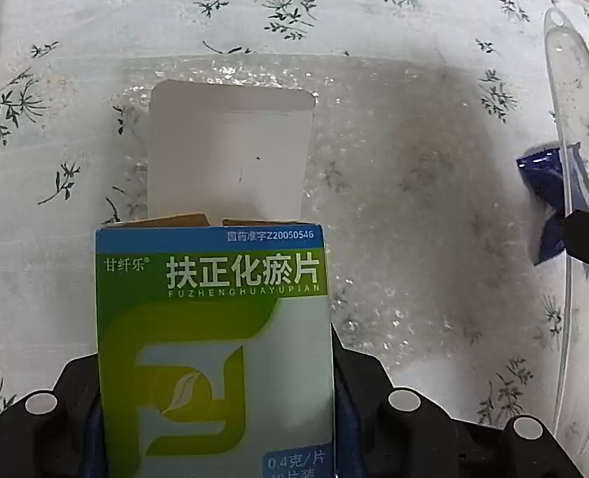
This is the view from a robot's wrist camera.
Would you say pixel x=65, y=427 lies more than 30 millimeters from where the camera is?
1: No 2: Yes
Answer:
2
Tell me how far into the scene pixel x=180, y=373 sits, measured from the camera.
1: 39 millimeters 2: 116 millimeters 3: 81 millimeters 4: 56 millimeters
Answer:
3
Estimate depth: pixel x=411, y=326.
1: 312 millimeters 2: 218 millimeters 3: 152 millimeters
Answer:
2
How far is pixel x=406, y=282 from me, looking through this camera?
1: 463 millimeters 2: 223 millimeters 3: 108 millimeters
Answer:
2
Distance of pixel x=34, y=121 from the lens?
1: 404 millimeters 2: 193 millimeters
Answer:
2
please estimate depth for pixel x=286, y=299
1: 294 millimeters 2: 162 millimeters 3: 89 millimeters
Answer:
3
